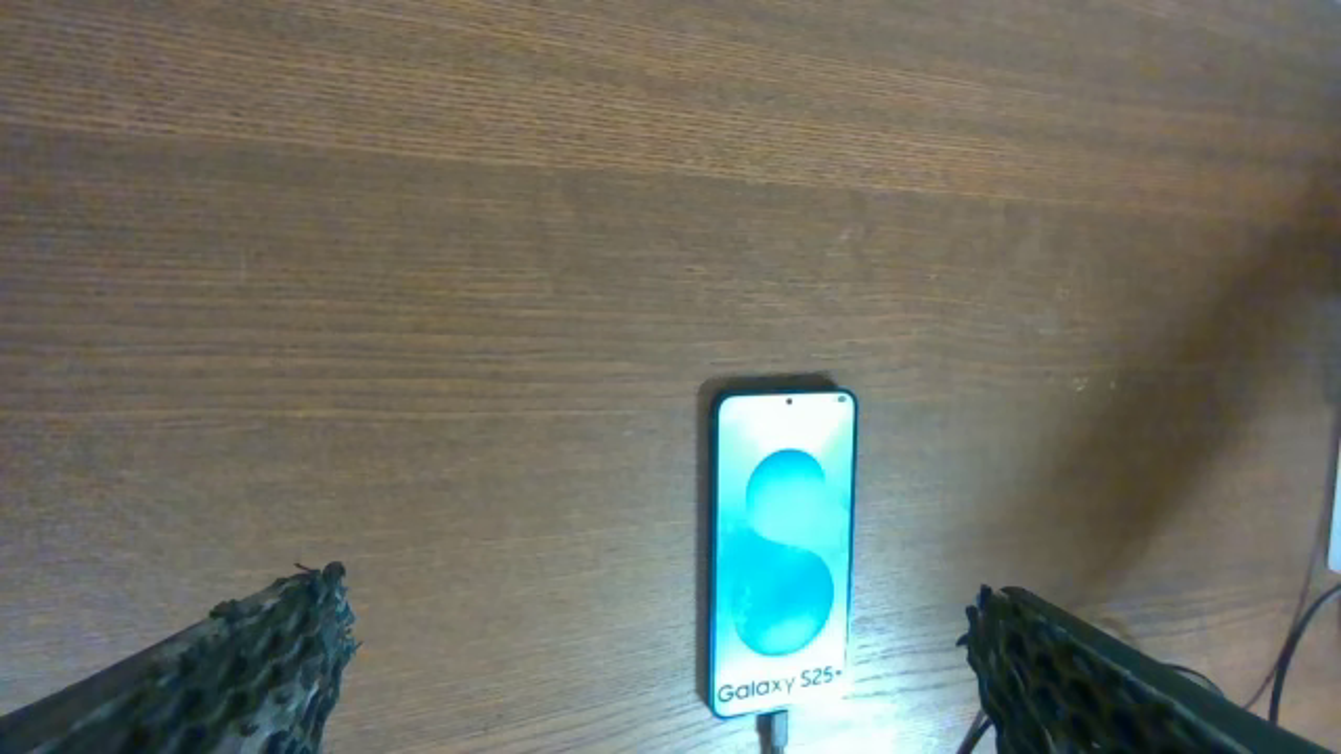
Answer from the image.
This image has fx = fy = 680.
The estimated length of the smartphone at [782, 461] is 0.156m.
